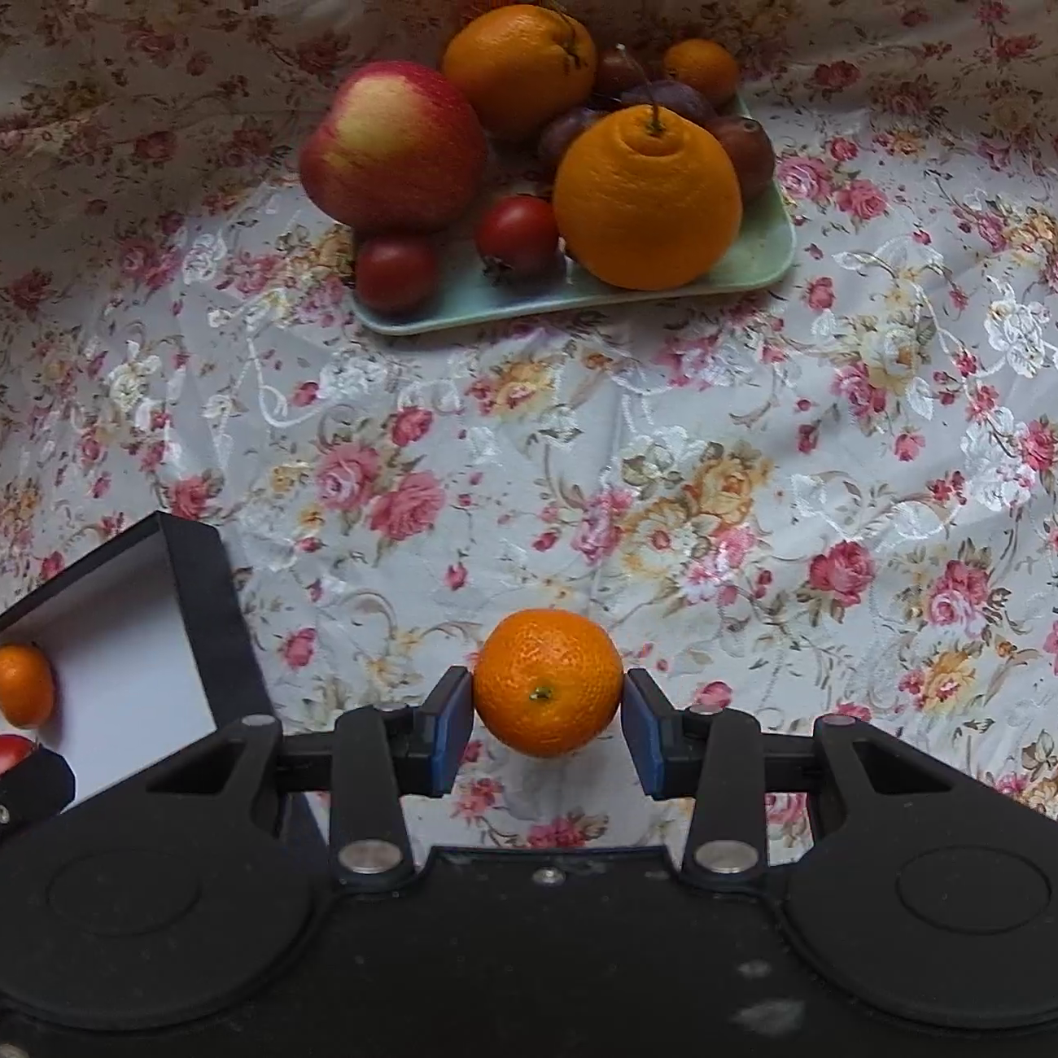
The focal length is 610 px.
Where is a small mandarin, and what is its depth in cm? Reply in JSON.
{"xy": [548, 682], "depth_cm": 12.9}
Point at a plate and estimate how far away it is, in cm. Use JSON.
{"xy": [768, 261], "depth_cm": 21.3}
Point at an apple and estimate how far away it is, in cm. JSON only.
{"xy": [394, 147], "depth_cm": 17.6}
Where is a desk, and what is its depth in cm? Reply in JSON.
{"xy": [902, 505], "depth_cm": 19.6}
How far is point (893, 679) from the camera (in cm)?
18.7
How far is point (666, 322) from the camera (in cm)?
22.1
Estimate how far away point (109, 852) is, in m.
0.046
